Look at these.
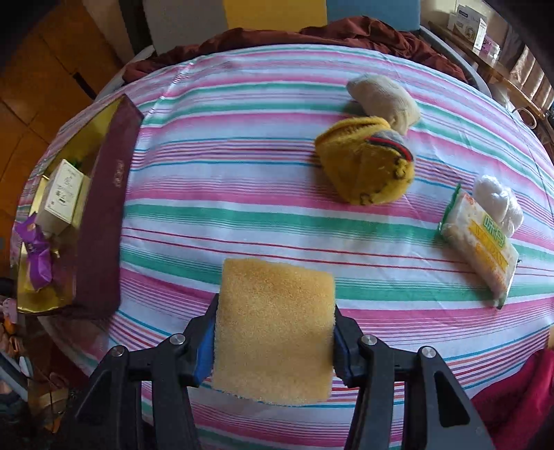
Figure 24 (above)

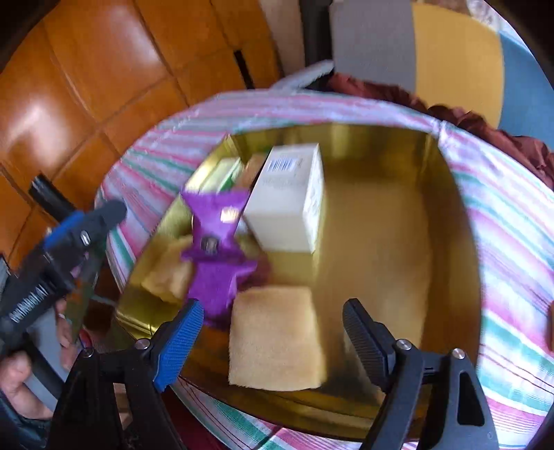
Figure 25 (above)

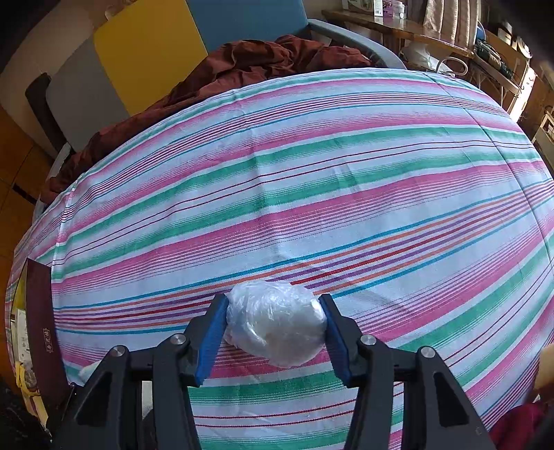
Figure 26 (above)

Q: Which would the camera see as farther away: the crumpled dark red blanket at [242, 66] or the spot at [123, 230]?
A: The crumpled dark red blanket at [242, 66]
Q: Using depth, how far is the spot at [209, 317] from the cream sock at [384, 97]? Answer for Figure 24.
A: 232 mm
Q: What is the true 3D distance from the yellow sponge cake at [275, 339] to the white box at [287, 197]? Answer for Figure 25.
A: 103 mm
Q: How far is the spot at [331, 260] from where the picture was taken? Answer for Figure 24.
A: 157 mm
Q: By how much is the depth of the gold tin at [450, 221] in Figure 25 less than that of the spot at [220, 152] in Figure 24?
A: 67 mm
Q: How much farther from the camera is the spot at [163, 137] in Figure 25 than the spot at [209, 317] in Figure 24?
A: 440 mm
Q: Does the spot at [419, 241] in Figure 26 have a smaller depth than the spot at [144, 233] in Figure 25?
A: Yep
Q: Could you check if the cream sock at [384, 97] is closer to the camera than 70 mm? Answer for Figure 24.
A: Nope
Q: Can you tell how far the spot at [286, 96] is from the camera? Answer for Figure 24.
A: 220 mm
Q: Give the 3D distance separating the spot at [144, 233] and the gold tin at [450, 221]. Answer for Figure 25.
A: 381 mm
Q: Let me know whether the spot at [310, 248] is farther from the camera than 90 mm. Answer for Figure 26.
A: Yep
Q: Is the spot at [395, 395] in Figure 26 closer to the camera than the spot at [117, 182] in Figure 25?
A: Yep
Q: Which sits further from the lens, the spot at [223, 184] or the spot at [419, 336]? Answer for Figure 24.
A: The spot at [223, 184]
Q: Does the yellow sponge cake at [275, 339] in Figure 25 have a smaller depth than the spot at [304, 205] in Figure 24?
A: Yep
